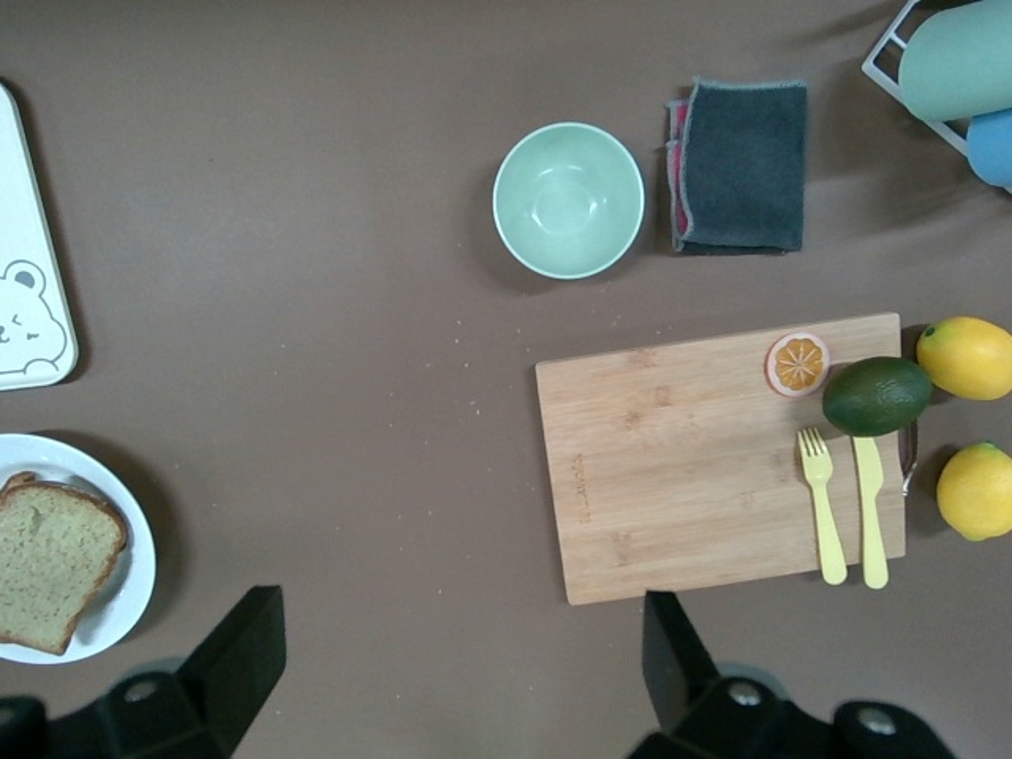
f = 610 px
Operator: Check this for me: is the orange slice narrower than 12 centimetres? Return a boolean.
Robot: True
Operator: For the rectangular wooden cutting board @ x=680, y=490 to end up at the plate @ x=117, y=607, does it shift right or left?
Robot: left
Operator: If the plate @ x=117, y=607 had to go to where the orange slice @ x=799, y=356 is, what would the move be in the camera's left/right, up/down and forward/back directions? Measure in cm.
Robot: 63 to the right, then 24 up, then 3 back
